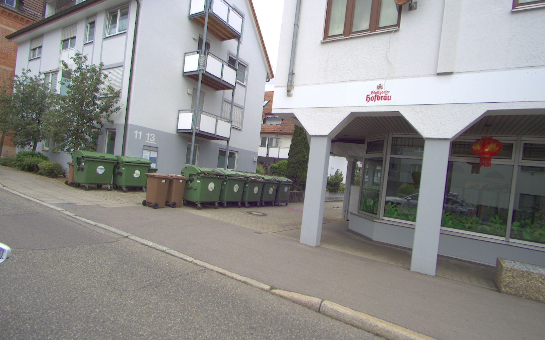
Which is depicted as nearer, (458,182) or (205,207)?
(205,207)

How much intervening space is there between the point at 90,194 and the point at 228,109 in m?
9.81

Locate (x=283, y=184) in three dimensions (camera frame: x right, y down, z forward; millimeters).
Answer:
(512, 315, 14282)

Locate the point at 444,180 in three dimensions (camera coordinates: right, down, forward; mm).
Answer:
(3081, 52, 5056)

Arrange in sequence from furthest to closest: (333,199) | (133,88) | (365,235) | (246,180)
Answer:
1. (333,199)
2. (133,88)
3. (246,180)
4. (365,235)

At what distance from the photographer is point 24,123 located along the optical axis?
539 inches

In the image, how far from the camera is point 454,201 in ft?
31.8

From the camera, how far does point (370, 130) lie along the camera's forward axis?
7963 mm

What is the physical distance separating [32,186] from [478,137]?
14280 mm

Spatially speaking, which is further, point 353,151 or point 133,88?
point 133,88

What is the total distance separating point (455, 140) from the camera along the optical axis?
5.24 metres

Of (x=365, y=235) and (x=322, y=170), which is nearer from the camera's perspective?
(x=322, y=170)

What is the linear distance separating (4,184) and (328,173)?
11.2 metres

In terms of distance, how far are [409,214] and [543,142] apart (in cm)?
323

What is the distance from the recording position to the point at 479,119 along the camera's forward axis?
4.91 metres

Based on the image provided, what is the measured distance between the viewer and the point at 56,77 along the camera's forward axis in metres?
15.3

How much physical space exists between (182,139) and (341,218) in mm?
9034

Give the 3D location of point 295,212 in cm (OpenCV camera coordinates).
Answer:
(97, 152, 1252)

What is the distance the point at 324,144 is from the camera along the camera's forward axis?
20.7 ft

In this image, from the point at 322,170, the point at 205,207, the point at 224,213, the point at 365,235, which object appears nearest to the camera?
the point at 322,170

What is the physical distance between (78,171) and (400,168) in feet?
43.7

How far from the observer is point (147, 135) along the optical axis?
13.2 meters

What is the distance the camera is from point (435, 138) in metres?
5.14
